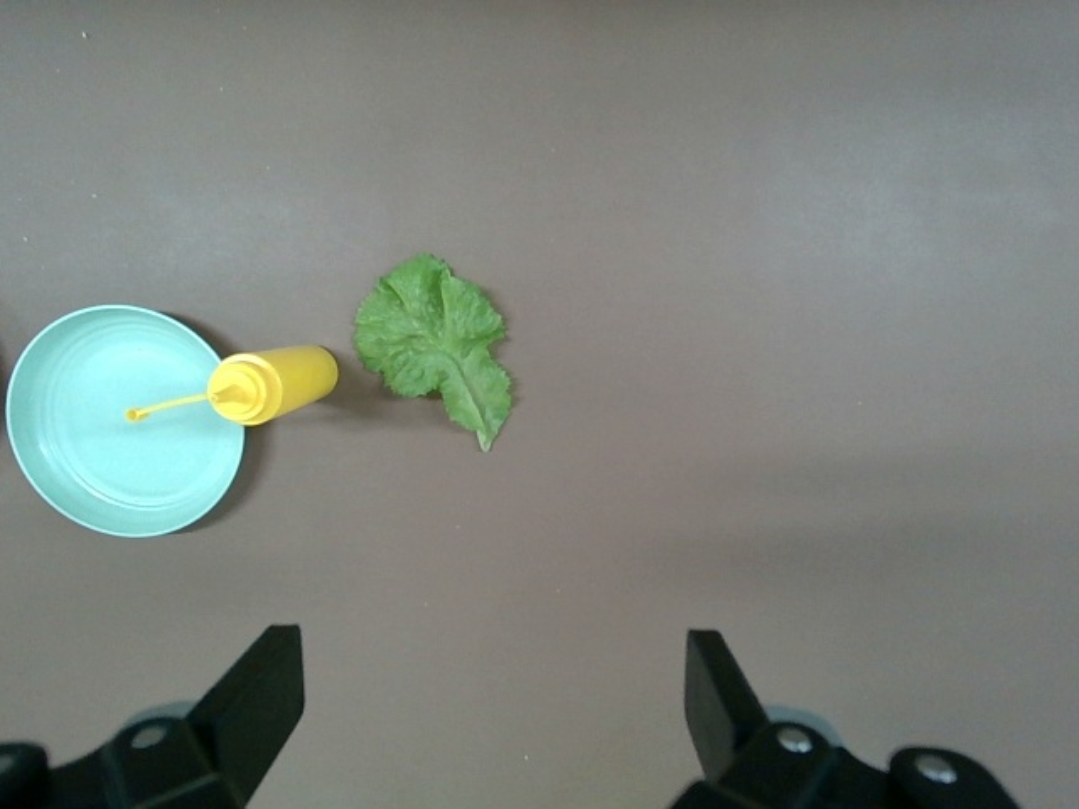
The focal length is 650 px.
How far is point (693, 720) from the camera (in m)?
0.141
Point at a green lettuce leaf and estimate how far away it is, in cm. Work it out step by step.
Position in the image: (429, 327)
Edge pixels: (373, 293), (510, 394)
Size in the image = sqrt((510 - 373)^2 + (394 - 293)^2) = 170 px
Physical size: about 14.3 cm
Depth = focal length * physical size / size in the image = 650 * 14.3 / 170 = 54.7 cm
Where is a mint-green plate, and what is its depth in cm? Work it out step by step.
Position in the image: (144, 479)
Edge pixels: (82, 311), (162, 533)
Size in the image = sqrt((162 - 82)^2 + (533 - 311)^2) = 236 px
Physical size: about 19.7 cm
Depth = focal length * physical size / size in the image = 650 * 19.7 / 236 = 54.3 cm
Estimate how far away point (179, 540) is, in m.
0.584
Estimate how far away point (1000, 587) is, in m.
0.591
